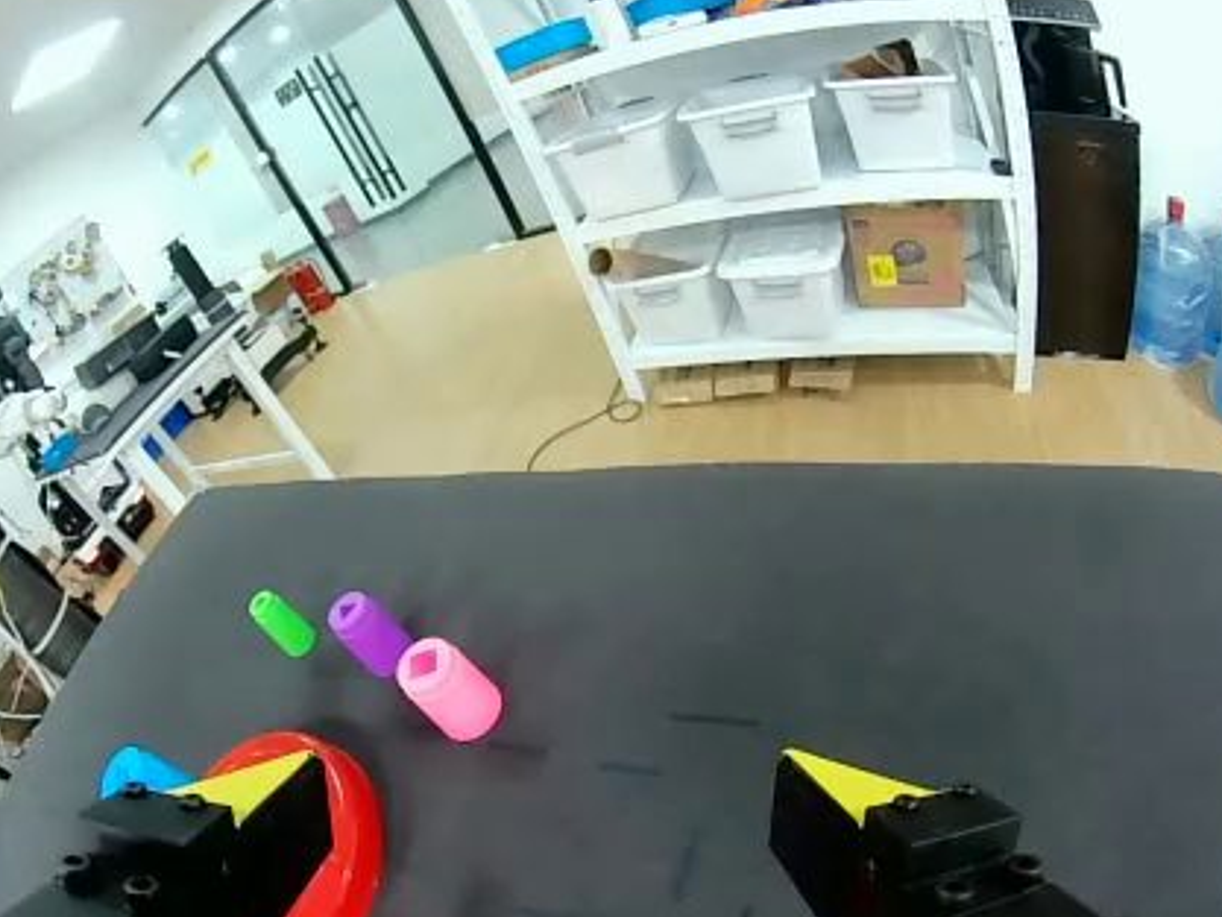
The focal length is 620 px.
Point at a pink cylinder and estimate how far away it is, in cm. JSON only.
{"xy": [441, 681], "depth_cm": 30.6}
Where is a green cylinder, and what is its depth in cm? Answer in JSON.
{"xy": [271, 610], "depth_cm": 41.8}
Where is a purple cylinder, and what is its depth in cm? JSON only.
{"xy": [361, 625], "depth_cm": 36.6}
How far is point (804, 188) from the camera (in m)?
1.088
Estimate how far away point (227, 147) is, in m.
3.126
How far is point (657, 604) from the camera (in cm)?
35.1
